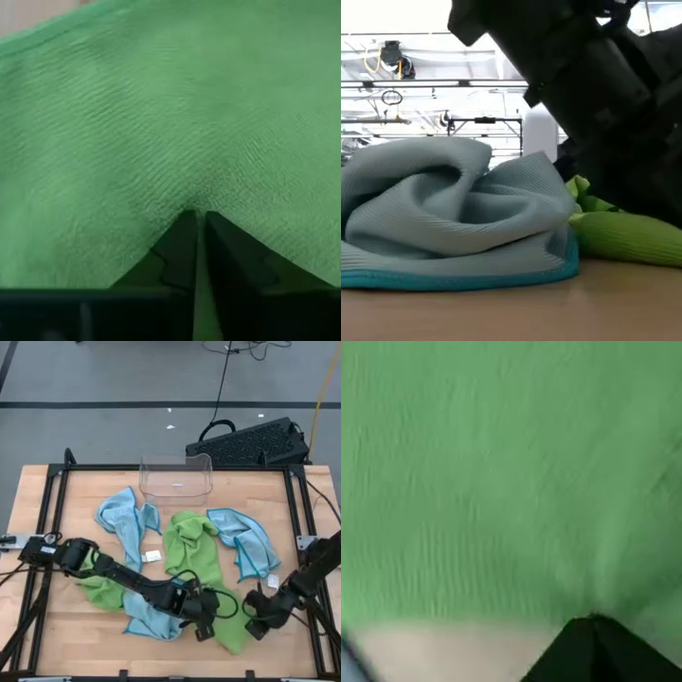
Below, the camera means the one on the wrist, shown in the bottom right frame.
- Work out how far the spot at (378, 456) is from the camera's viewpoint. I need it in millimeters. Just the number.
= 141
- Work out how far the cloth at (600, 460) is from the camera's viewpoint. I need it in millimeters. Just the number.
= 97
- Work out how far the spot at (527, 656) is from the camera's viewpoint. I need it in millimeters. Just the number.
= 136
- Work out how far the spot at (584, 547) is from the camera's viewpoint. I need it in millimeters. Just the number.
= 106
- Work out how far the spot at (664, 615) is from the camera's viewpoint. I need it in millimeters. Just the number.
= 98
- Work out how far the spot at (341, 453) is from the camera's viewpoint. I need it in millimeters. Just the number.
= 150
